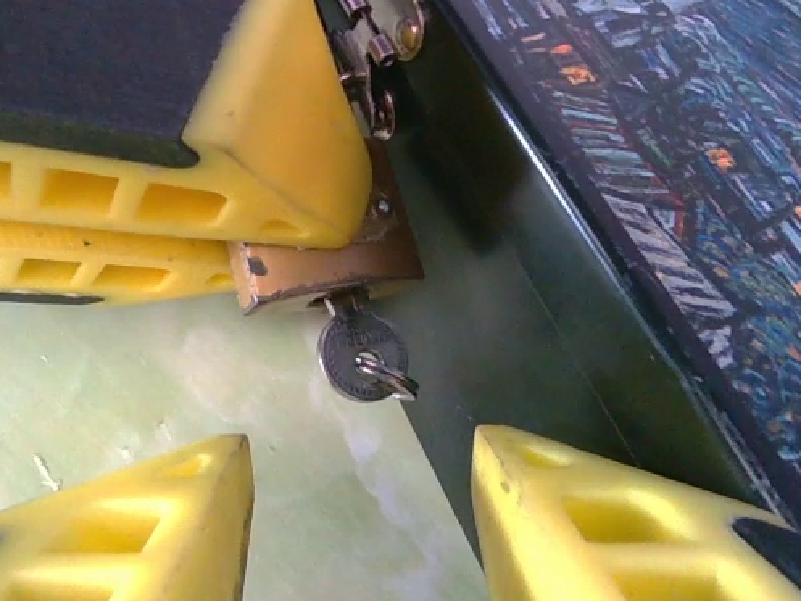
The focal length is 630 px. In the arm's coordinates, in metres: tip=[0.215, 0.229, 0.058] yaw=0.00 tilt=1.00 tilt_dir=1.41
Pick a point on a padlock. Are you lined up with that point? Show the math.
Padlock: pixel (323, 268)
Where the gripper would land if lowered vertically: (309, 501)
Gap right in the picture ≈ -0.009 m, after correcting for the viewing angle (in raw pixels, the point is right of the landing spot)
Gap up in the picture ≈ 0.025 m
Picture right, in the arm's axes = (cos(yaw), sin(yaw)) = (cos(0.00), sin(0.00)) = (1.000, 0.000)
Picture up, in the arm's axes = (-sin(yaw), cos(yaw)) = (0.000, 1.000)
Move = gap right × picture right + gap up × picture up = -0.009 × (1.000, 0.000) + 0.025 × (0.000, 1.000) = (-0.009, 0.025) m
Target = tip + move = (0.215, 0.229) + (-0.009, 0.025) = (0.206, 0.254) m
Distance to move = √((-0.009)² + 0.025²) = 0.027 m
Lined up (within 0.02 m)? 0.027 ≥ 0.02, so no
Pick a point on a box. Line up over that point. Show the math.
Box: pixel (669, 70)
Where the gripper would land if lowered vertically: (309, 501)
Gap right in the picture ≈ 0.043 m
Gap up in the picture ≈ 0.054 m
Picture right, in the arm's axes = (cos(yaw), sin(yaw)) = (cos(0.00), sin(0.00)) = (1.000, 0.000)
Picture up, in the arm's axes = (-sin(yaw), cos(yaw)) = (0.000, 1.000)
Move = gap right × picture right + gap up × picture up = 0.043 × (1.000, 0.000) + 0.054 × (0.000, 1.000) = (0.043, 0.054) m
Target = tip + move = (0.215, 0.229) + (0.043, 0.054) = (0.258, 0.283) m
Distance to move = √(0.043² + 0.054²) = 0.069 m
Lined up before moving (within 0.02 m)? 0.069 ≥ 0.02, so no
